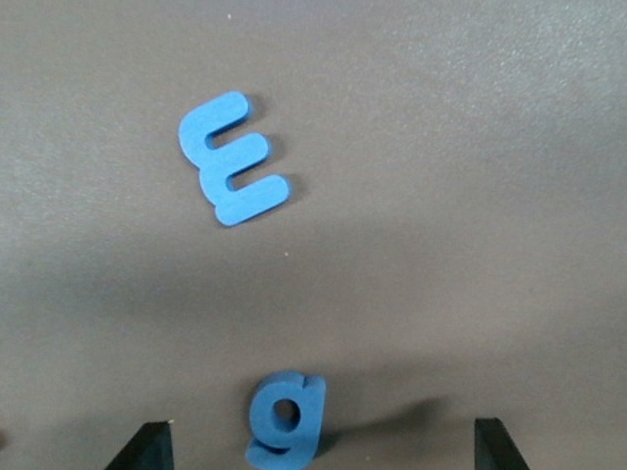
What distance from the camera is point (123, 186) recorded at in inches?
6.66

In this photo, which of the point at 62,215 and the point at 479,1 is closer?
the point at 479,1

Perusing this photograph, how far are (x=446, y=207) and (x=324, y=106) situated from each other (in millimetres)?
50

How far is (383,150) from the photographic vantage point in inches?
6.30

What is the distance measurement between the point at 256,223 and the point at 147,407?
7.4 cm

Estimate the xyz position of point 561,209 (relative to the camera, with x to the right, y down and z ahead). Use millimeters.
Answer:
(79, -8, 157)

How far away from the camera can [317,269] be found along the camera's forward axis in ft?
0.55

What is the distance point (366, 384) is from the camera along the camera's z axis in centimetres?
17.0

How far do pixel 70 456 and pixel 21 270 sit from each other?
66 millimetres

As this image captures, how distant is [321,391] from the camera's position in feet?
0.54

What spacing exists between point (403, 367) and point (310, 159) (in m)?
0.07

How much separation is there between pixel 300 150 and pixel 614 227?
103mm

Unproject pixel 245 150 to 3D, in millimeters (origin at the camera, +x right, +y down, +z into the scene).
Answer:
(-20, -25, 157)

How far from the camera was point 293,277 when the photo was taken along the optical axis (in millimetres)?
168

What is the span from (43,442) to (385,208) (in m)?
0.14

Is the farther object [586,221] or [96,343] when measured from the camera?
[96,343]

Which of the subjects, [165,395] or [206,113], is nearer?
[206,113]

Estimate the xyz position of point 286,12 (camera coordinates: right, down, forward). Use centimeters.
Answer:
(-0.8, -6.8, 15.7)

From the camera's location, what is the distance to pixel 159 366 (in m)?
0.18

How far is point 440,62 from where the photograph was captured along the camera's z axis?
15.5cm

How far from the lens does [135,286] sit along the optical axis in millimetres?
173
